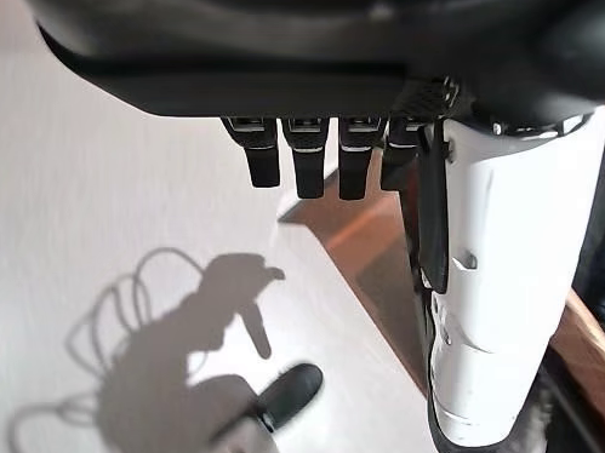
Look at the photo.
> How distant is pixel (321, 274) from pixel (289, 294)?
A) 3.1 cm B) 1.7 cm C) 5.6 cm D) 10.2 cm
C) 5.6 cm
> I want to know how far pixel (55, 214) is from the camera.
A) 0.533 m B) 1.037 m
A) 0.533 m
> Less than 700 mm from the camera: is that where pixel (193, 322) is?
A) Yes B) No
A) Yes
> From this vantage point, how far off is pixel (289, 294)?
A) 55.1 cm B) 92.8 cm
A) 55.1 cm
